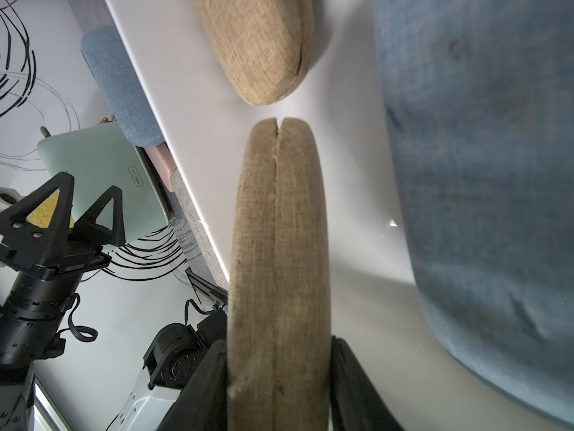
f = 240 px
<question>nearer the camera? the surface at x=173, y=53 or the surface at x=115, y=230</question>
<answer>The surface at x=173, y=53.</answer>
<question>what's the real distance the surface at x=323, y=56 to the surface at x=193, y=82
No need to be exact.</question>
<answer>~8 centimetres.</answer>
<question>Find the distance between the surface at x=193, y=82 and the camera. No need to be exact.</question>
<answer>~14 centimetres.</answer>
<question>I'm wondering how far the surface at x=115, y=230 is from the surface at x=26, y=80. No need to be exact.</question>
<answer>~50 centimetres.</answer>
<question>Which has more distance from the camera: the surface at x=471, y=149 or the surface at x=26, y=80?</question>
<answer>The surface at x=26, y=80.</answer>
